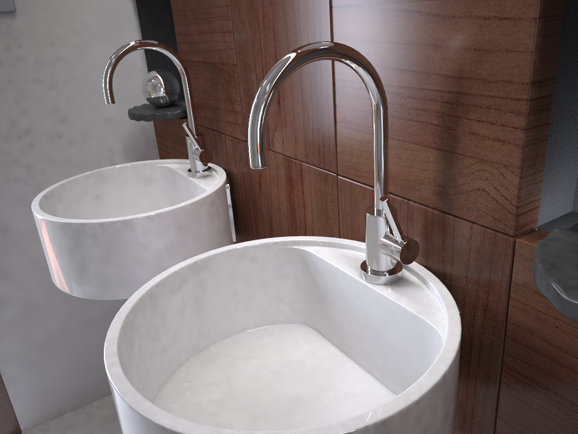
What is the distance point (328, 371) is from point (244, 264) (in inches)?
8.1

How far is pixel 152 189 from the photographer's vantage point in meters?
1.32

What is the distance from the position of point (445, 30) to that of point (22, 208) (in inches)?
51.2

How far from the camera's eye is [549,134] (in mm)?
531

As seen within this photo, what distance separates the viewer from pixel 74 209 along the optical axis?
3.97 ft

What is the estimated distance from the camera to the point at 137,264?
960 mm

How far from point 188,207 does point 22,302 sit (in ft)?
2.80

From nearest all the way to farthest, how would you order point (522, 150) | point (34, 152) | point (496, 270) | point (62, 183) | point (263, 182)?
point (522, 150) → point (496, 270) → point (263, 182) → point (62, 183) → point (34, 152)

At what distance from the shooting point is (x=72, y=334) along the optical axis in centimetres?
162

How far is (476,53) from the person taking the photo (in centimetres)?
52

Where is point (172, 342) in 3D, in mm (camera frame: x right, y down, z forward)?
(-171, 184, 733)

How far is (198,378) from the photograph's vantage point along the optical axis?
73 cm

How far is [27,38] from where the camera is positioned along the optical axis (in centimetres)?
132

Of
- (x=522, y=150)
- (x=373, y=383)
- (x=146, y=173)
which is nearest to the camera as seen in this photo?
(x=522, y=150)

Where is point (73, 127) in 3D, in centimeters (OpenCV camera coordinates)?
(-62, -26, 145)

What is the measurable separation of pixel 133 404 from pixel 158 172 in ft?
2.94

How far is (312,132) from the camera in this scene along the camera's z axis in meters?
0.82

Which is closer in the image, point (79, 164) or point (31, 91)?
point (31, 91)

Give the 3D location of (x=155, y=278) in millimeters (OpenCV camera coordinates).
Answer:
(-187, 86, 700)

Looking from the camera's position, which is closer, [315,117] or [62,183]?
[315,117]

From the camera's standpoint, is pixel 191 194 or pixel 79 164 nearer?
pixel 191 194

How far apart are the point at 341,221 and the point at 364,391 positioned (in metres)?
0.27

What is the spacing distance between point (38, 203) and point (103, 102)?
524 mm
